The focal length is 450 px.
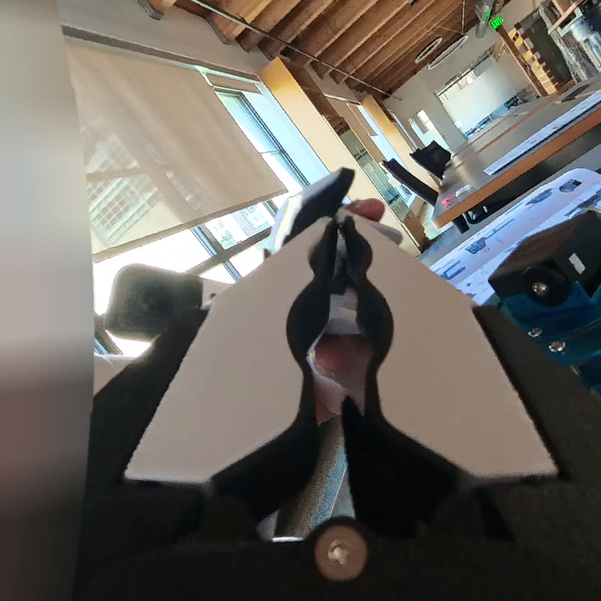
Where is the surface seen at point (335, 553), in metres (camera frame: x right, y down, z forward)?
(0.004, 0.029, 0.055)

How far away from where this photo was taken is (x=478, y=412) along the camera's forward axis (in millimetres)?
72

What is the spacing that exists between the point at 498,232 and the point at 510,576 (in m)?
0.605

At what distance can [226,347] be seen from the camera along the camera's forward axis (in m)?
0.088

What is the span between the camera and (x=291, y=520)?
0.345 meters

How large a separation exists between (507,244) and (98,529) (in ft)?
1.907

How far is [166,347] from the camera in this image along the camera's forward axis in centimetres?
8.9

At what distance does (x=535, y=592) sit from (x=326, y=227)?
0.092 meters

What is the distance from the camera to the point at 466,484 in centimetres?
6.3

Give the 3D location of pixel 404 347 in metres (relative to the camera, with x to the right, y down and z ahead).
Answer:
(0.020, 0.008, 0.084)

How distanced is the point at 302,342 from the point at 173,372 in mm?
31

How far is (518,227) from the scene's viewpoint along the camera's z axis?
0.564m

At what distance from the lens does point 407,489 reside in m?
0.073

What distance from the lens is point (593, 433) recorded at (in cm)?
6.7

